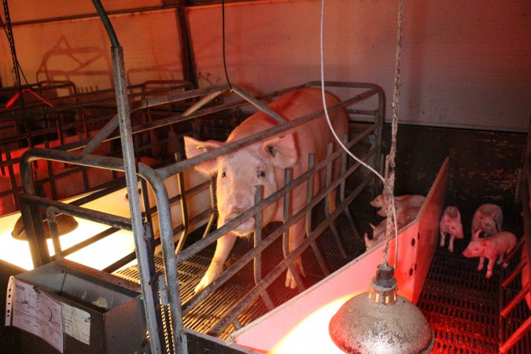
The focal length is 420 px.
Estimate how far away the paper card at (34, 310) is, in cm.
177.8
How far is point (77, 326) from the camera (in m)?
1.631
